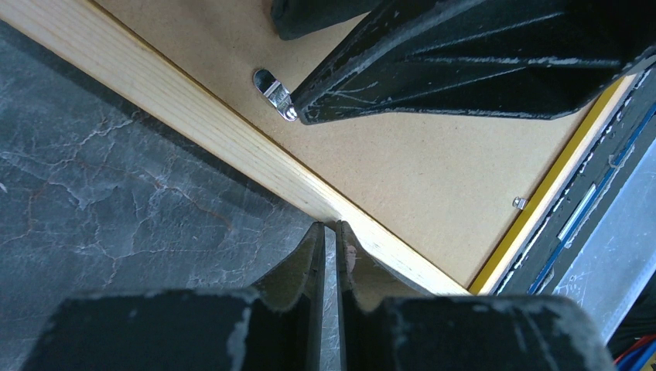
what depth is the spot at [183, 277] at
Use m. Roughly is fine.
The spot at [183, 277] sits about 0.14 meters away.
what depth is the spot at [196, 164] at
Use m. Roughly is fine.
The spot at [196, 164] sits about 0.13 meters away.
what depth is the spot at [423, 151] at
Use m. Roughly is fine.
The spot at [423, 151] sits about 0.18 meters away.
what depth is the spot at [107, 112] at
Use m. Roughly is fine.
The spot at [107, 112] sits about 0.11 meters away.
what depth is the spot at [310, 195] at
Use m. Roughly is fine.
The spot at [310, 195] sits about 0.14 meters away.
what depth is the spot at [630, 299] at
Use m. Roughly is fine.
The spot at [630, 299] sits about 0.63 meters away.
